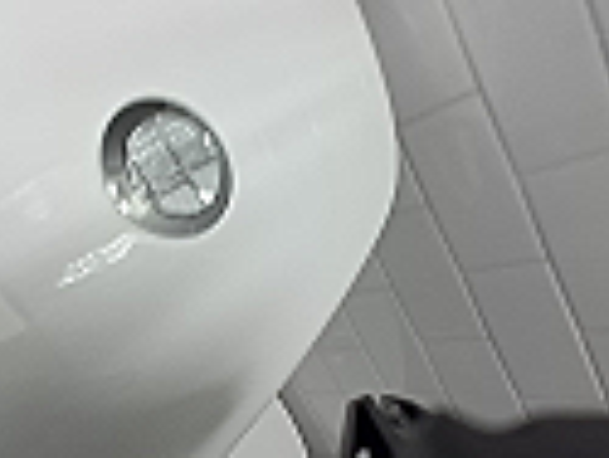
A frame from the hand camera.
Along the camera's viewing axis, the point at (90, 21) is 17.3 centimetres out.
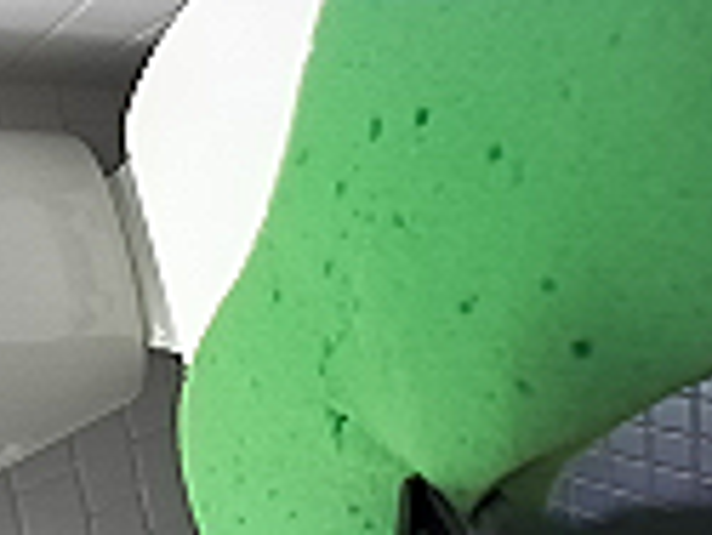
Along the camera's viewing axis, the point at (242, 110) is 36.0 centimetres out.
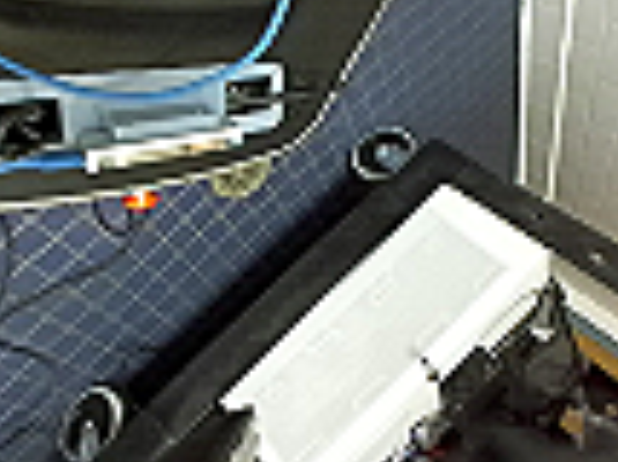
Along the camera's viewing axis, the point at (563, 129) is 141.6 centimetres out.
